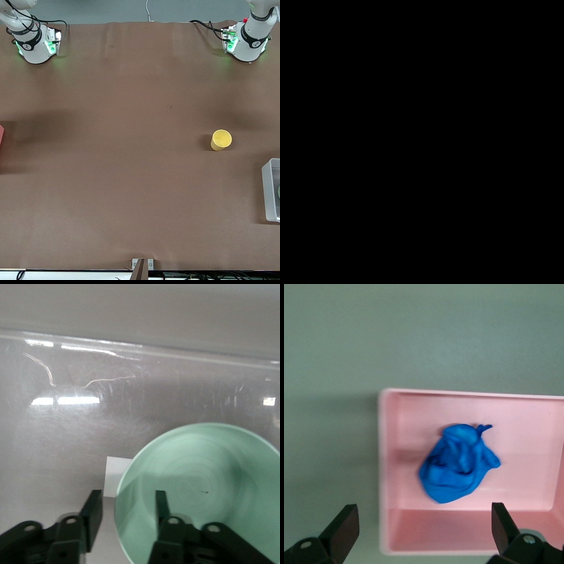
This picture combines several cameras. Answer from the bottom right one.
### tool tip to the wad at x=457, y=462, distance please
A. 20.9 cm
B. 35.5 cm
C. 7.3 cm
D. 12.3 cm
A. 20.9 cm

